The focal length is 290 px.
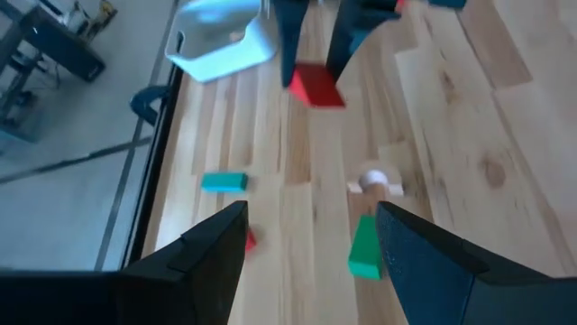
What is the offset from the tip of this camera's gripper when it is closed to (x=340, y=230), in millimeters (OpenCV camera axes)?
(47, 56, 227)

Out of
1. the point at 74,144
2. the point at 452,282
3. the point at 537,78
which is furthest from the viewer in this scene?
the point at 74,144

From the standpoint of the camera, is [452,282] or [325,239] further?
[325,239]

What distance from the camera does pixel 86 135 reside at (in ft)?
8.335

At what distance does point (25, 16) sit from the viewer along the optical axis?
264.3cm

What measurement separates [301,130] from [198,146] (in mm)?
190

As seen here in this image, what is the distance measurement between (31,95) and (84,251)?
98.15 inches

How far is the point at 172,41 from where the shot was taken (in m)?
0.551

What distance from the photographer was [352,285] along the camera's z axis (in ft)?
1.002

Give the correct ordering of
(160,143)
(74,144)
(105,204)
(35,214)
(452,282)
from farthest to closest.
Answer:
(74,144) → (35,214) → (105,204) → (160,143) → (452,282)

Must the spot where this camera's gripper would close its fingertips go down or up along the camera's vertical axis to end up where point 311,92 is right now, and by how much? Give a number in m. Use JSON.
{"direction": "up", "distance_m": 0.072}

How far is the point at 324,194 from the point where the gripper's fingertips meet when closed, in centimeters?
25.9

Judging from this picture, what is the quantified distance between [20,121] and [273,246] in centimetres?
408.0

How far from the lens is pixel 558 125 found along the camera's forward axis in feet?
0.958

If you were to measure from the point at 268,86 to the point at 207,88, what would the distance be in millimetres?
140

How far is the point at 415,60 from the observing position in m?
0.397

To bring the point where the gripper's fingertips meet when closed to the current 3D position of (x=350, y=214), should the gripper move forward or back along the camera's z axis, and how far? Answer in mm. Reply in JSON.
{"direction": "forward", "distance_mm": 231}

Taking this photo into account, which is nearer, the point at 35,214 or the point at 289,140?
the point at 289,140

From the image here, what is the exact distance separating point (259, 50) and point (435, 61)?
0.279m

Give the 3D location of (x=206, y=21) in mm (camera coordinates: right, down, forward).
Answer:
(-175, -296, 598)

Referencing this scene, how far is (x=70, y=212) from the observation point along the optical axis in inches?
83.55

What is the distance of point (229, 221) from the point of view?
84mm

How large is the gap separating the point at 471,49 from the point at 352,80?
0.505 feet

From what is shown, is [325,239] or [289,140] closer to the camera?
[325,239]

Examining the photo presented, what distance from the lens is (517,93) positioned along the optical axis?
32.2 centimetres

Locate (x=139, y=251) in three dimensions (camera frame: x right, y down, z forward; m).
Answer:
(-0.232, 0.132, 0.445)

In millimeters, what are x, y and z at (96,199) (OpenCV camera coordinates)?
(-1378, 247, 2057)
